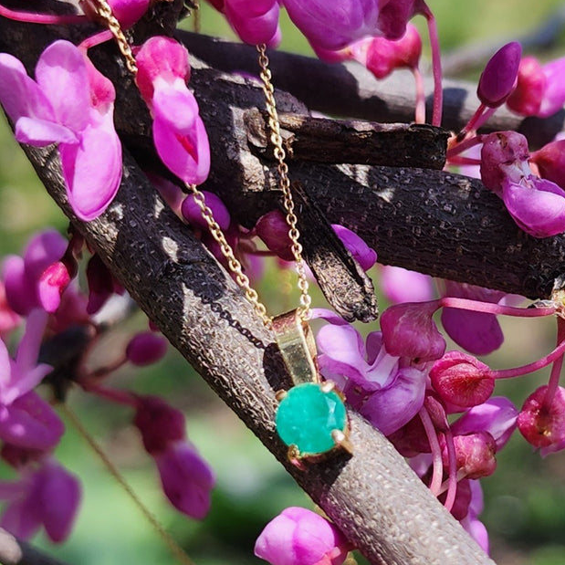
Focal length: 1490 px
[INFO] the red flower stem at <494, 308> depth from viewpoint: 13 centimeters.
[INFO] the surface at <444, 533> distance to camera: 12 centimeters.
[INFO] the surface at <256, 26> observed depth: 13 centimeters.
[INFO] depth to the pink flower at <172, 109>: 12 centimeters.
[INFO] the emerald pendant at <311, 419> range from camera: 11 centimeters.
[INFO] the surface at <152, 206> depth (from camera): 13 centimeters.
